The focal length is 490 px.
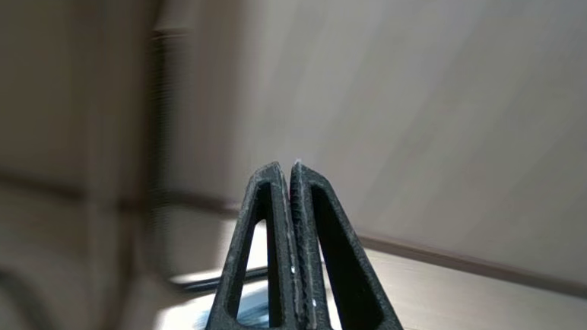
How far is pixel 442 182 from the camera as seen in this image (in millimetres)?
1019

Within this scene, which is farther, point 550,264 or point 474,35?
point 550,264

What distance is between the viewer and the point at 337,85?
33.43 inches

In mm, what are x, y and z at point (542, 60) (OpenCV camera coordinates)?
(378, -159, 798)

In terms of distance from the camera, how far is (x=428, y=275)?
1173mm

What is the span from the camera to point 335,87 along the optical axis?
2.795 feet

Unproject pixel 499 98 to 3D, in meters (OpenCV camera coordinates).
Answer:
(0.338, -0.109, 0.854)

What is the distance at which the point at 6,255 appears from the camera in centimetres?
91.9

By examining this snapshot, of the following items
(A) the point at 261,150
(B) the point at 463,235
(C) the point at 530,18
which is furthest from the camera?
(B) the point at 463,235

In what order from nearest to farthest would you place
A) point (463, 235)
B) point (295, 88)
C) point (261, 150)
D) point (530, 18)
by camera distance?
point (530, 18) → point (295, 88) → point (261, 150) → point (463, 235)

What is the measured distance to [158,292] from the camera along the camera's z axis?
962 mm

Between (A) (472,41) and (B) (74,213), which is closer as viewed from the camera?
(A) (472,41)

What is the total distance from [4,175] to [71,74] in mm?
381

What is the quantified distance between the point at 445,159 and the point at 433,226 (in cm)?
22.3

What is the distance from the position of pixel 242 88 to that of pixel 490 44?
0.40 metres

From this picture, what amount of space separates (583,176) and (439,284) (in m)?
0.38

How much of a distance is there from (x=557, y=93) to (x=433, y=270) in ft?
1.68

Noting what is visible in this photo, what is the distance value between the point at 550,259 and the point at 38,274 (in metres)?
1.14

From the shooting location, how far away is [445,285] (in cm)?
116.6

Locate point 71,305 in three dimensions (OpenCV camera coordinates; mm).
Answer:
(-430, 271, 896)

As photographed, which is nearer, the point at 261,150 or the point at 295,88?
the point at 295,88

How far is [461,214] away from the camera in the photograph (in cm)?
109.3

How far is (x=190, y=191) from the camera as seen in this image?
1.09 metres
